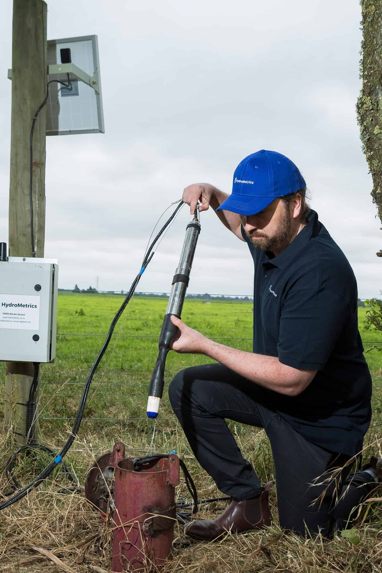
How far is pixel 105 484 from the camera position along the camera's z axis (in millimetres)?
2859

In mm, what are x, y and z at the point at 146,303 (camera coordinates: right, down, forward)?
(-1842, 705, 23096)

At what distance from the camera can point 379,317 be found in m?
4.31

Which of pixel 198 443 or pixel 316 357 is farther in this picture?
pixel 198 443

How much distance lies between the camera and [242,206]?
2.68m

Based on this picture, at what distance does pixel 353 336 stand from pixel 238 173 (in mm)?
984

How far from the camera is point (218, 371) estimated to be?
3.09 m

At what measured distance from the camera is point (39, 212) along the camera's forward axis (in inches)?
150

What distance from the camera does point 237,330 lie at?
14.7 metres

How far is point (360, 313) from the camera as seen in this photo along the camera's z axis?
1997 cm

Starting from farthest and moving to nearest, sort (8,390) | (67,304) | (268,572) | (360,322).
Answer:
(67,304), (360,322), (8,390), (268,572)

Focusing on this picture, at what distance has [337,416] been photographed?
107 inches

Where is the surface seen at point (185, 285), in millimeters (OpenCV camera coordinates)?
(-27, -3, 2652)

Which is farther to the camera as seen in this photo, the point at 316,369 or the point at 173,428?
the point at 173,428

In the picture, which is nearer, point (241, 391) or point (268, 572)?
point (268, 572)

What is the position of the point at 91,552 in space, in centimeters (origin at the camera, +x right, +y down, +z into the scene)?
(-48, 128, 264)

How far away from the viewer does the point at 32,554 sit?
2.65 meters

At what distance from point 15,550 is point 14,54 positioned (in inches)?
122

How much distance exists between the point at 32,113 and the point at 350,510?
10.3ft

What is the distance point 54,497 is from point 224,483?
1012mm

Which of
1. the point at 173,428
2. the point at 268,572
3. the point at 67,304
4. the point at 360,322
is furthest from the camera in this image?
the point at 67,304

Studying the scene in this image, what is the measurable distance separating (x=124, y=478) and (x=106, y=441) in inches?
74.9

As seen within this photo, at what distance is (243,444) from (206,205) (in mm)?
1694
